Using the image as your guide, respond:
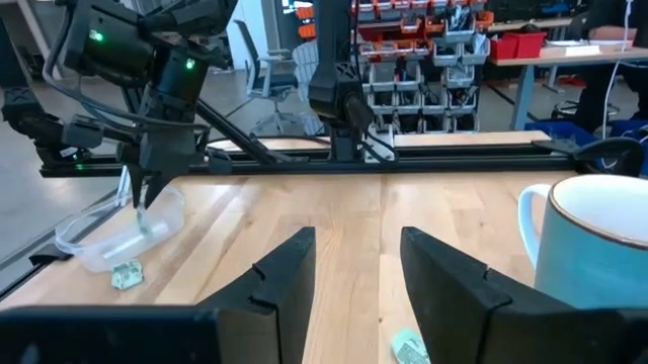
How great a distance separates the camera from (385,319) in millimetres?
300

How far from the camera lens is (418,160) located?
1.814ft

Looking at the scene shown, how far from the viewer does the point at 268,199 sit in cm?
51.7

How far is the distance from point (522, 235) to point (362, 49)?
193.3 cm

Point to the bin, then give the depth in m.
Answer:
(117, 245), 0.409 m

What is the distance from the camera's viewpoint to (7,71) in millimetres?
586

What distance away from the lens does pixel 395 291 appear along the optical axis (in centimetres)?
32.7

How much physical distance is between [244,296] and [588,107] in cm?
270.4

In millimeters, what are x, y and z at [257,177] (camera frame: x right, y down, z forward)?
(-124, -11, 591)

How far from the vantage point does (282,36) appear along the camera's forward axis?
3711 mm

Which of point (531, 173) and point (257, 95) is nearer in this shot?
point (531, 173)

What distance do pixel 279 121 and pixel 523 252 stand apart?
10.001 ft

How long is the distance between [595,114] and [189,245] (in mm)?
2557

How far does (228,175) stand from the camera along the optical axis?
0.610m

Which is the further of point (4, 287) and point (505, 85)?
point (505, 85)

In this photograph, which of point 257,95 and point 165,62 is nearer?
point 165,62

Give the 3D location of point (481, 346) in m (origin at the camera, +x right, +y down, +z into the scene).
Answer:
(0.029, 0.031, 0.061)

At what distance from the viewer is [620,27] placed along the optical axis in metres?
1.831
